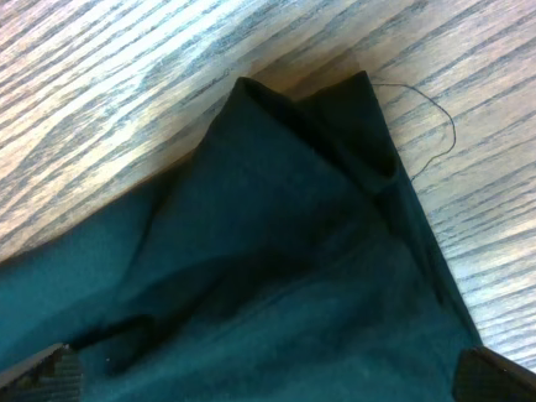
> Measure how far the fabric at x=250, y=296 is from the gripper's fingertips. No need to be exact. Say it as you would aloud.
seven centimetres
